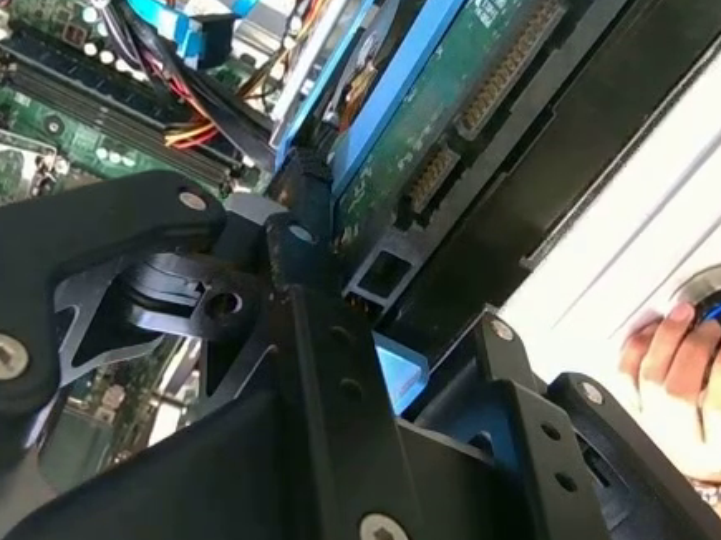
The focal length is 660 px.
Point 711,441 closer than point 715,517? no
How far does point 312,360 lie from the point of view of this shot? 8.2 cm
distance from camera to point 678,191? 41.8 cm
